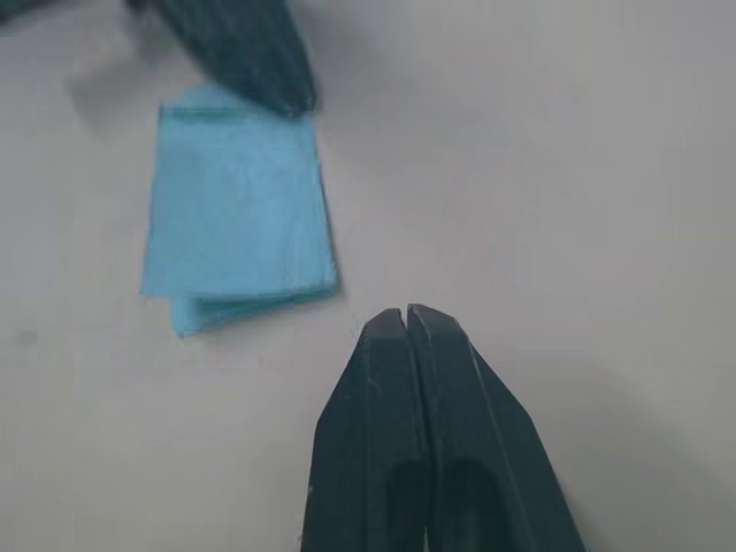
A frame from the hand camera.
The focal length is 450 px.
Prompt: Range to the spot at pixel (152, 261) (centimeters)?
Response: I'd say 12.7 centimeters.

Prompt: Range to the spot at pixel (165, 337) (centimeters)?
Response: I'd say 11.7 centimeters.

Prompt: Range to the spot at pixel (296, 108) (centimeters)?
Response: I'd say 15.1 centimeters.

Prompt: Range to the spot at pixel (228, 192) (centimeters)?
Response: I'd say 13.7 centimeters.

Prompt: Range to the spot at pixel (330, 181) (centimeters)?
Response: I'd say 13.9 centimeters.

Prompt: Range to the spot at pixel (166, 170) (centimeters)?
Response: I'd say 14.3 centimeters.

